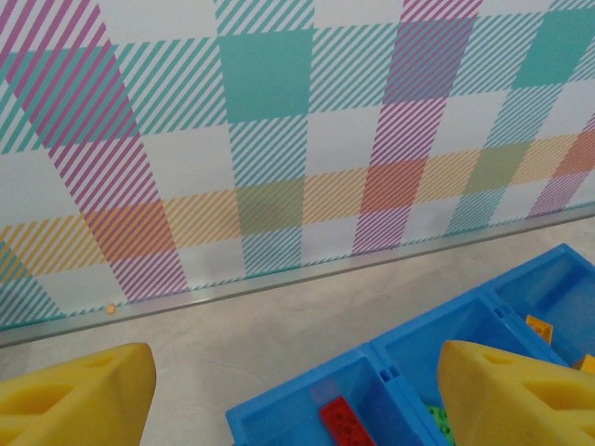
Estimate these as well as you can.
For the fingers to line up with the red brick @ (346, 423), the hand should shift 0.059 metres to the right.
Measured along the approach axis, the fingertips are short of the red brick @ (346, 423) by 0.192 metres.
